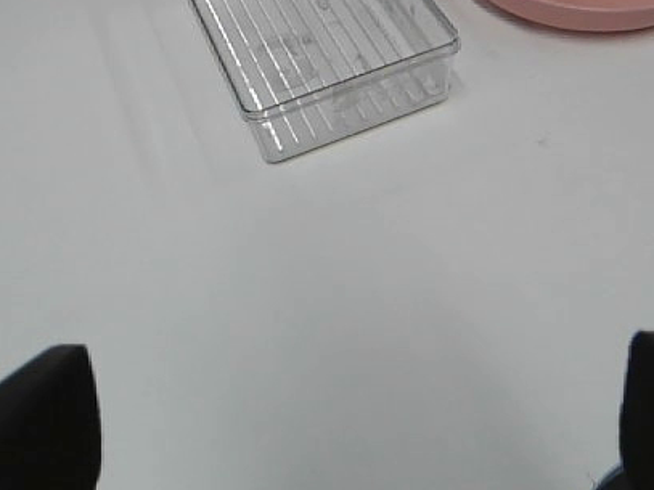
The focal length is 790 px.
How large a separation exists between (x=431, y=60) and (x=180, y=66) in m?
0.178

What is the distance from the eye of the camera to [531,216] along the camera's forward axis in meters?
0.429

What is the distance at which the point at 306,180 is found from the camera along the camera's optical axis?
45.9cm

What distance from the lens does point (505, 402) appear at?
37.2cm

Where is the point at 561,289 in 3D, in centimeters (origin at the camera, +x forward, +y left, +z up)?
(40.1, -11.9, -2.3)

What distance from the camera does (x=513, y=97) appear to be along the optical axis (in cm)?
47.9

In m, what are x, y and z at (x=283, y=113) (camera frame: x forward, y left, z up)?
(0.431, 0.024, 0.072)

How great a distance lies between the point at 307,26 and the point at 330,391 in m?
0.265

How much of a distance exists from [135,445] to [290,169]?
17.4cm

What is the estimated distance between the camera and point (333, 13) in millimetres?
540

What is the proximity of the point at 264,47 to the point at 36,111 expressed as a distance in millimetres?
152

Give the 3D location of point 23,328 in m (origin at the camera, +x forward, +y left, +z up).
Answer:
(0.422, 0.156, -0.042)

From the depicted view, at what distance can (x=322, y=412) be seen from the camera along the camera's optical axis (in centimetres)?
37.8

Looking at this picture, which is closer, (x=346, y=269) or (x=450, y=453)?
(x=450, y=453)

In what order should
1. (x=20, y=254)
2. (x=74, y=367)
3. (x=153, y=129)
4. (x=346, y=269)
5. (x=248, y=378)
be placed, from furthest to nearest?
(x=153, y=129)
(x=20, y=254)
(x=346, y=269)
(x=248, y=378)
(x=74, y=367)

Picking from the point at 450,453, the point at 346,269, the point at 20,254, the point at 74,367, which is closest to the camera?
the point at 74,367

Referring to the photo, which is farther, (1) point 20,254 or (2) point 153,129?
(2) point 153,129

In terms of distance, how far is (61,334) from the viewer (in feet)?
1.370

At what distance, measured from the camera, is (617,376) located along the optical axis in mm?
373

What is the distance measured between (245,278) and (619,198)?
0.681 ft

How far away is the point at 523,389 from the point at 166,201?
223 millimetres

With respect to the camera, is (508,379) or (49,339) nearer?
(508,379)

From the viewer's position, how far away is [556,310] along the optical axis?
395 mm
